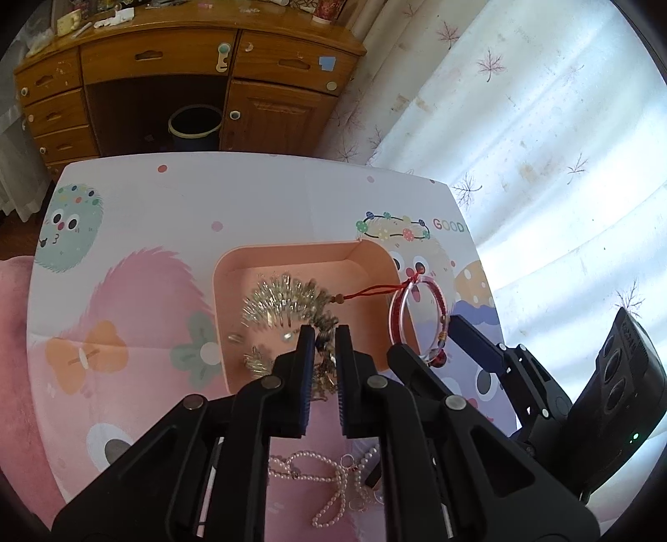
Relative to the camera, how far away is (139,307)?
19.2cm

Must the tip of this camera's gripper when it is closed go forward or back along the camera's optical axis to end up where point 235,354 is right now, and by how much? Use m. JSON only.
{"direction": "forward", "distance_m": 0.076}

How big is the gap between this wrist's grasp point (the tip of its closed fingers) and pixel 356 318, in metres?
0.147

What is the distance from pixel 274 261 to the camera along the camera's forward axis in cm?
24.9

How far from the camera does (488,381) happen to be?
30.9 centimetres

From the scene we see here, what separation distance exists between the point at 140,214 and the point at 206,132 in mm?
767

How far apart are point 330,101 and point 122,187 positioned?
2.222ft

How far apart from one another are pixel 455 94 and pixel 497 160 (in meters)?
0.144

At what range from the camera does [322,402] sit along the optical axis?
0.222 m

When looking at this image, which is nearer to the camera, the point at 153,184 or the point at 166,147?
the point at 153,184

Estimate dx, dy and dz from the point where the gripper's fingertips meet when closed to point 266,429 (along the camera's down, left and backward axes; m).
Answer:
(0.015, 0.018, 0.068)

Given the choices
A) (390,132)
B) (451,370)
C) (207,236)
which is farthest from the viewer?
(390,132)

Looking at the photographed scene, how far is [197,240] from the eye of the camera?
0.793ft

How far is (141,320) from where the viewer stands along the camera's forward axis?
18.9 cm

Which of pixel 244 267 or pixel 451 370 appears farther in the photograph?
pixel 451 370

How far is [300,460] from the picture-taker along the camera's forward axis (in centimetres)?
18.9

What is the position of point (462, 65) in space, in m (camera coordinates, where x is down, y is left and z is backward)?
(-0.338, -0.233, -0.296)

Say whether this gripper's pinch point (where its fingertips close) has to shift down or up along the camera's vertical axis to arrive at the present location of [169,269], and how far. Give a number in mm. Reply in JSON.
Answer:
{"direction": "up", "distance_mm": 27}

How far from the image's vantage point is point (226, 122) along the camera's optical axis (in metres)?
0.690

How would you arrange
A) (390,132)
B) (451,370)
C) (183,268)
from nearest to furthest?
(183,268) → (451,370) → (390,132)

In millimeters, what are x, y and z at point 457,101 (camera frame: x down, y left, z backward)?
(-298, -242, -364)

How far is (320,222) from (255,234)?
0.082 m

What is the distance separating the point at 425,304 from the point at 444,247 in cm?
11.5

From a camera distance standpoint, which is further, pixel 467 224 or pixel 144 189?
pixel 467 224

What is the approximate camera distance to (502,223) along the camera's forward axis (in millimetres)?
361

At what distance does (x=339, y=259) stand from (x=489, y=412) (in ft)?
1.099

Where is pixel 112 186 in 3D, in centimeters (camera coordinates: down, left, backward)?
(-9.1, 26.0, -21.9)
